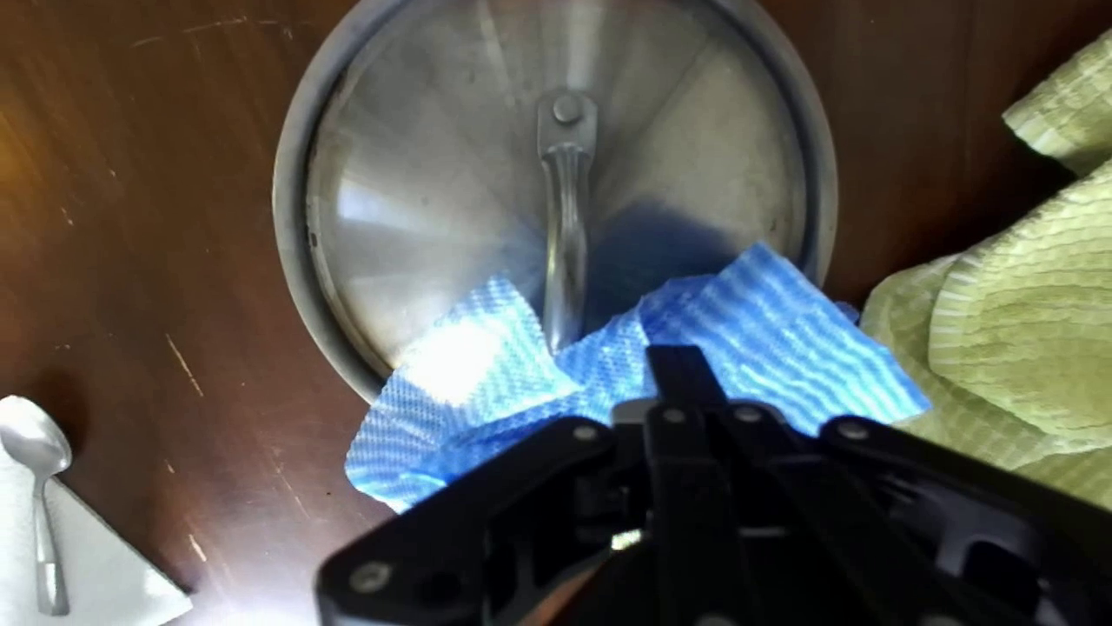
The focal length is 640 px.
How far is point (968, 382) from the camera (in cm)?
31.3
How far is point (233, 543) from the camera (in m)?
0.37
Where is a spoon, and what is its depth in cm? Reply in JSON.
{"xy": [32, 437], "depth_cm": 32.6}
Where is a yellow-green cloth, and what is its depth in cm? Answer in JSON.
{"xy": [990, 320], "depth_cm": 30.5}
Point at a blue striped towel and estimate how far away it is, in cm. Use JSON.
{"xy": [480, 385], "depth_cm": 18.6}
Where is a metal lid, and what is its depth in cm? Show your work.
Location: (569, 144)
Opposite edges: (275, 223), (811, 84)
Span in the image = sqrt((811 - 275)^2 + (223 - 84)^2) = 554 px
Actual span: about 17.7 cm
Distance from the camera = focal length * actual span / span in the image = 640 * 17.7 / 554 = 20.4 cm
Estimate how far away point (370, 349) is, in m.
0.24
